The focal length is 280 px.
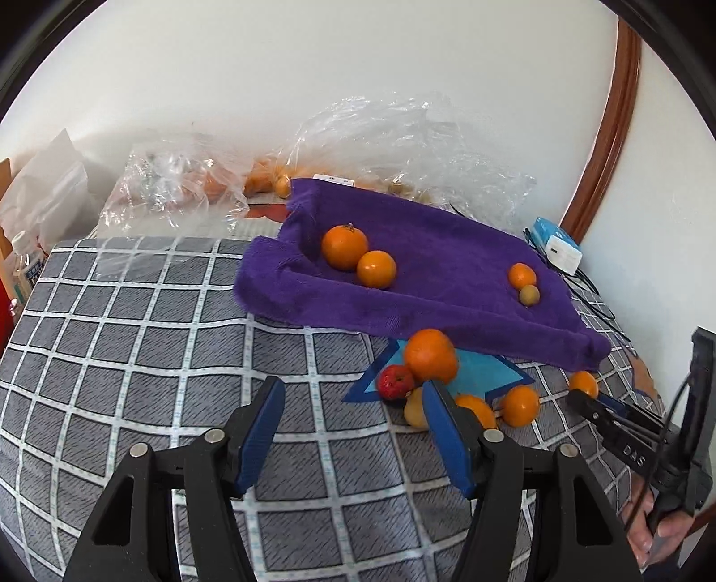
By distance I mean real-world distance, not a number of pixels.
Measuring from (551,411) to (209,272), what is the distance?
1.055 feet

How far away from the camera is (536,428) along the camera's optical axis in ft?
0.561

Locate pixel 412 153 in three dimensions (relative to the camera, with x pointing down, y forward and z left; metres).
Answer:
(-0.252, 0.382, -0.094)

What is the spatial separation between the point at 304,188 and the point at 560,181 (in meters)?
0.617

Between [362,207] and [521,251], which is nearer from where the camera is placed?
[362,207]

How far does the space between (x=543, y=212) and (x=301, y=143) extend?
585 mm

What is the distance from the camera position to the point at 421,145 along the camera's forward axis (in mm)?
379

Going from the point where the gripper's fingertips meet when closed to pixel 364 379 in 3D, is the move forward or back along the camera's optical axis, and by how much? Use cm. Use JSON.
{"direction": "forward", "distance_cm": 4.5}

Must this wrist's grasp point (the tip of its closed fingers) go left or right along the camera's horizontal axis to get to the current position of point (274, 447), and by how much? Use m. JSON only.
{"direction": "left", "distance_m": 0.042}

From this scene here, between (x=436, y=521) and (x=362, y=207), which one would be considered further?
(x=362, y=207)

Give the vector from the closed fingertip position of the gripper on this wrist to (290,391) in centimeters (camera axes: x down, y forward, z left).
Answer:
(1.3, 2.8, 3.8)

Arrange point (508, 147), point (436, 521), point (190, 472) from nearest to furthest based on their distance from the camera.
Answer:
1. point (190, 472)
2. point (436, 521)
3. point (508, 147)

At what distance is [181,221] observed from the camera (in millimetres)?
225

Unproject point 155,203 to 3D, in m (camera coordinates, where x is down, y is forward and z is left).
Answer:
(-0.113, 0.218, 0.209)

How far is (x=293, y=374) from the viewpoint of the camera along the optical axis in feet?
0.547

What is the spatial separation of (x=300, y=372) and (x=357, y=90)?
42.4cm

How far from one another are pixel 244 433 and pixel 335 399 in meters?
0.091

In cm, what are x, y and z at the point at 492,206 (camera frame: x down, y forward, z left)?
(-18.9, 42.9, -25.2)

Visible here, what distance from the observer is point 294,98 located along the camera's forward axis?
328 mm

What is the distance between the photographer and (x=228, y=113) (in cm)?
32.0

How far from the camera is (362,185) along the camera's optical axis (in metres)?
0.350

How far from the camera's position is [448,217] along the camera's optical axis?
34.8cm

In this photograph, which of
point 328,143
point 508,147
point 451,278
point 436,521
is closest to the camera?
point 436,521

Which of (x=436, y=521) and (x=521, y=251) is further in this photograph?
(x=521, y=251)

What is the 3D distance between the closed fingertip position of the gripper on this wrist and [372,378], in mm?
49

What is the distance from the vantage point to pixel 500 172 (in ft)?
1.218

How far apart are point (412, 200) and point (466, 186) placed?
125 mm
